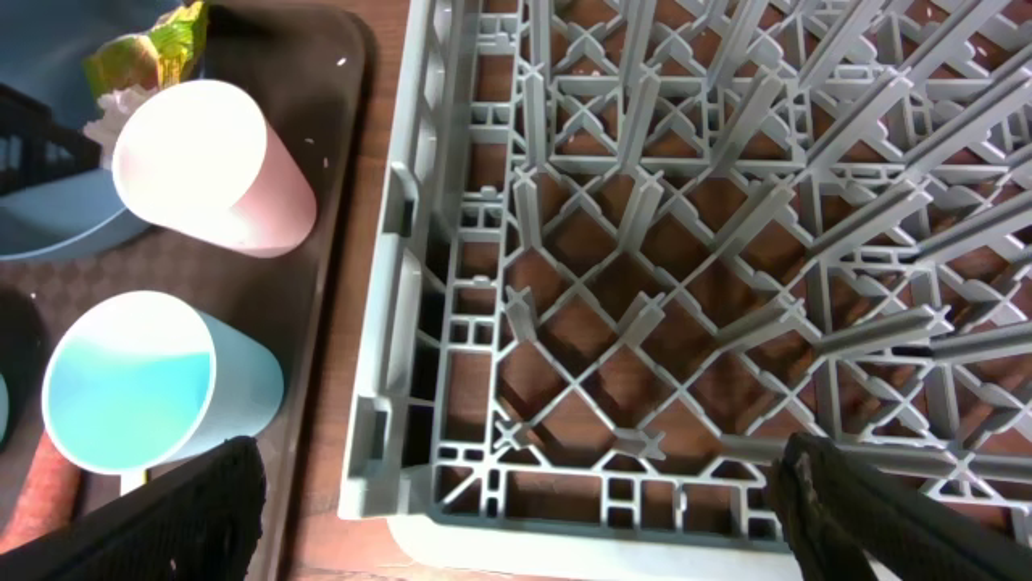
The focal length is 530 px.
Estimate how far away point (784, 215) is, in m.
0.29
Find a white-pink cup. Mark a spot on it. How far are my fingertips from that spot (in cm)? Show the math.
Where the fingertips would meet: at (509, 480), depth: about 9.5 cm
White-pink cup: at (210, 178), depth: about 26.7 cm
Forward = object depth - fingertip depth = 26.7 - 9.5 = 17.2 cm
Right of the fingertips: about -15.4 cm
Down from the fingertips: about -9.1 cm
Total distance = sqrt(forward^2 + right^2 + down^2) = sqrt(17.2^2 + (-15.4)^2 + (-9.1)^2) = 24.8 cm
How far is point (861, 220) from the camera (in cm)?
24.0
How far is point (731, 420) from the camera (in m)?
0.28
